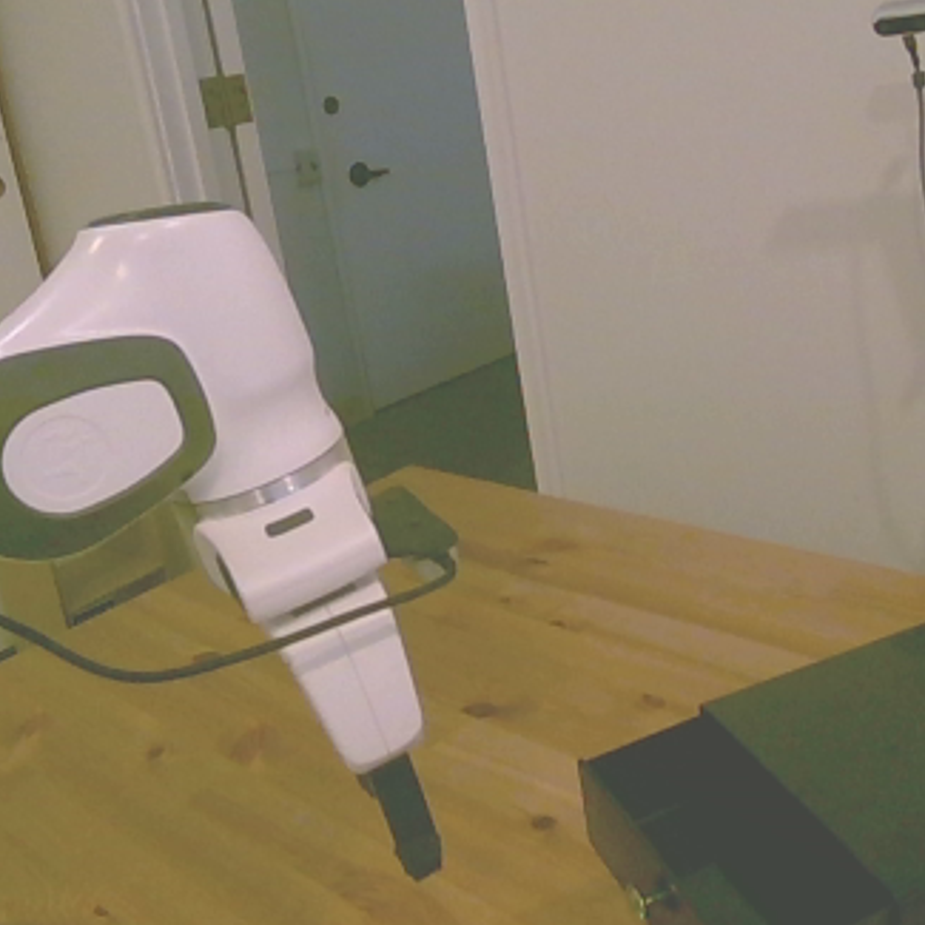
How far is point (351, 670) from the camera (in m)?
0.472
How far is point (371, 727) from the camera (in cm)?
47.5
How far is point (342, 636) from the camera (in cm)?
47.3
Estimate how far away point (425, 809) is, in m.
0.540
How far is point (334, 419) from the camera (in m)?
0.535
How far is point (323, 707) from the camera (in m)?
0.468
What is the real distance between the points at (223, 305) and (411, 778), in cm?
24.0
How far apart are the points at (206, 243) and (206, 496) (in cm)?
11.4
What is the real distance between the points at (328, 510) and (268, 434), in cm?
4.4
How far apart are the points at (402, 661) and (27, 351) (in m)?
0.199
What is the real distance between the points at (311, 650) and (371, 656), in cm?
2.5
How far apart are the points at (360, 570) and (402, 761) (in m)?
0.111
